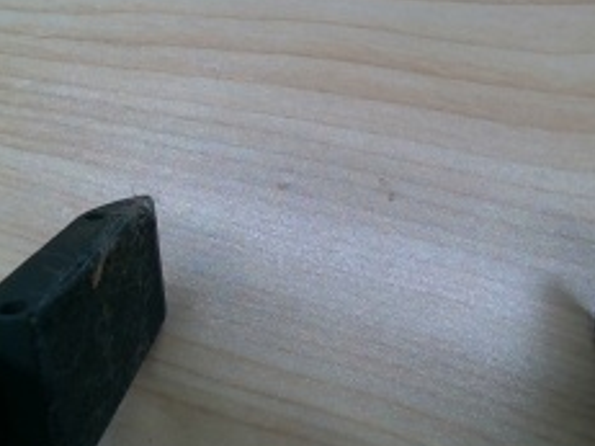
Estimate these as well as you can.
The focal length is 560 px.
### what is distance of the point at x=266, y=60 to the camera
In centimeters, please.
13.8 cm or so.

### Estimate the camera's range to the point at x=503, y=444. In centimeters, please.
The camera is 9.9 cm from the point at x=503, y=444.

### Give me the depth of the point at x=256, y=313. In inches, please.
4.4 in, roughly.

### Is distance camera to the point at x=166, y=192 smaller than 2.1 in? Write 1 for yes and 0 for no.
0

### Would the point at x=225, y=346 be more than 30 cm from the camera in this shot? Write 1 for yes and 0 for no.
0

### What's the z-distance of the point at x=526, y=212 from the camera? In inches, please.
Around 4.6 in.

